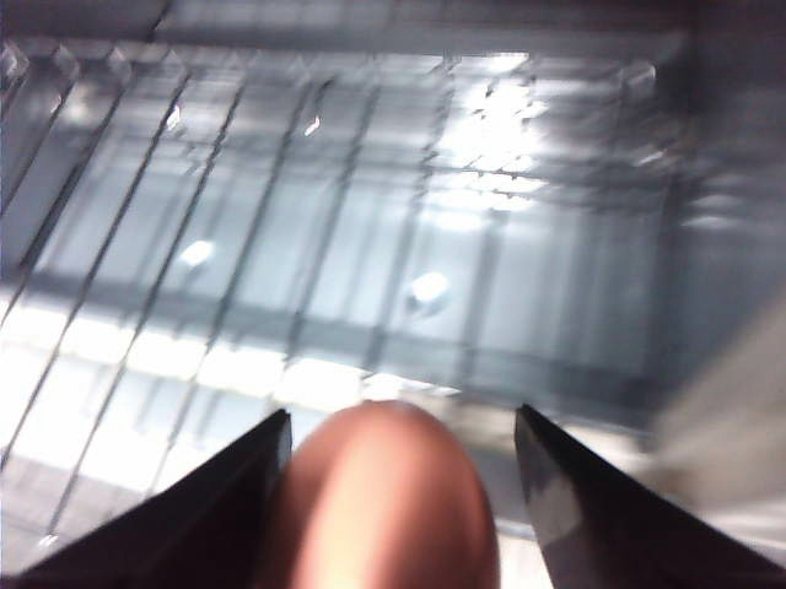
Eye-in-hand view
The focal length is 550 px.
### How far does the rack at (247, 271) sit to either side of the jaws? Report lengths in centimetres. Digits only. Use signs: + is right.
-6.9

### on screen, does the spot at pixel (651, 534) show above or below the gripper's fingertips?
below

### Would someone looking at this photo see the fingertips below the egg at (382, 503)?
no

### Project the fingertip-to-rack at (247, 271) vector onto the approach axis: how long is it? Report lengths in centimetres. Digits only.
12.5

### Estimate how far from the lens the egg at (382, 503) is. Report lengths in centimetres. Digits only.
9.0

